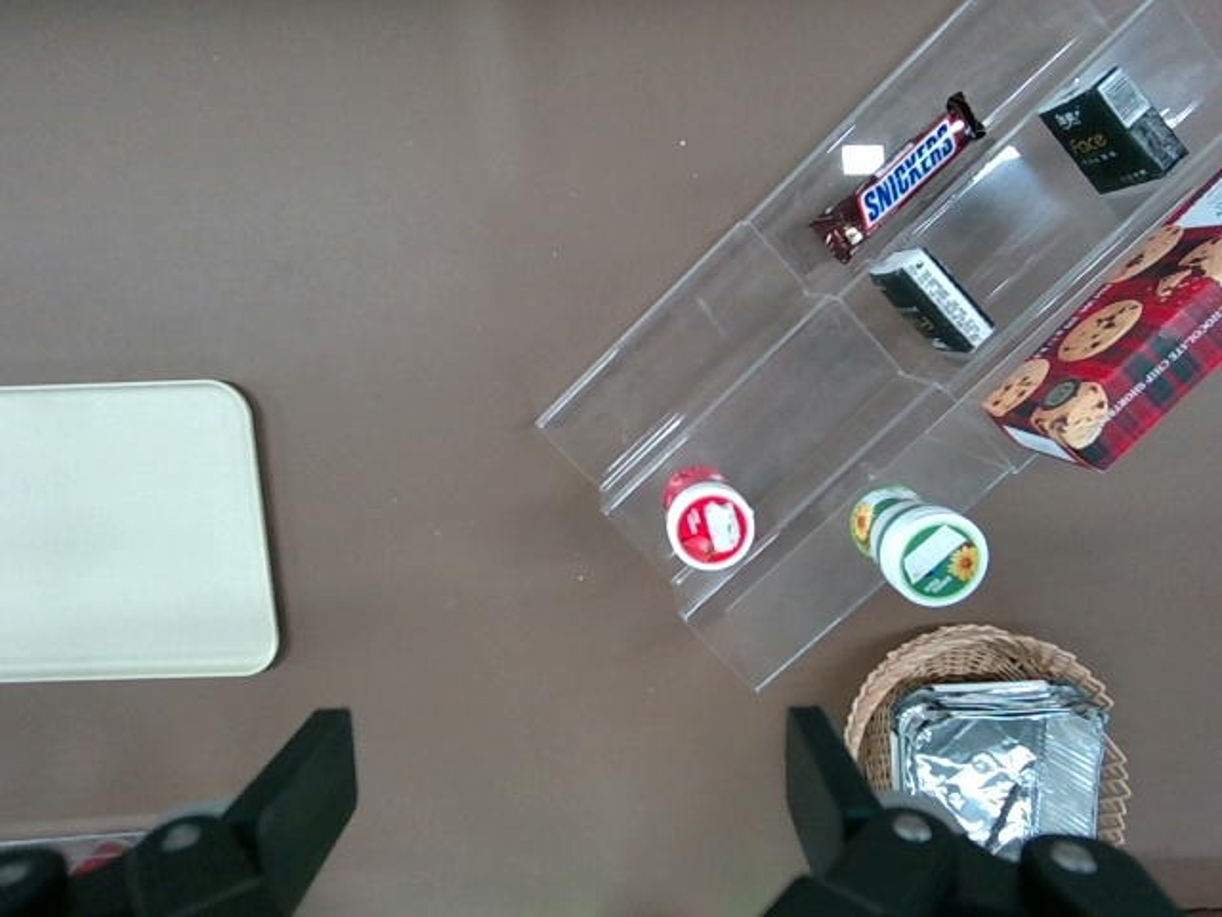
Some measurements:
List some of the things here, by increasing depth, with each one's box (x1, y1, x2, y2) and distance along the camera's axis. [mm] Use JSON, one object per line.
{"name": "white cup green lid", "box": [873, 502, 989, 608], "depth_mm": 379}
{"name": "white cup red lid", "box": [666, 480, 754, 571], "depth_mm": 423}
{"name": "small black box", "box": [869, 248, 995, 353], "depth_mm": 458}
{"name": "chocolate bar", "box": [810, 94, 985, 264], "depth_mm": 499}
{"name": "clear plastic tray", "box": [538, 0, 1222, 686], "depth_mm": 603}
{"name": "round wicker basket", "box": [846, 625, 1130, 846], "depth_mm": 629}

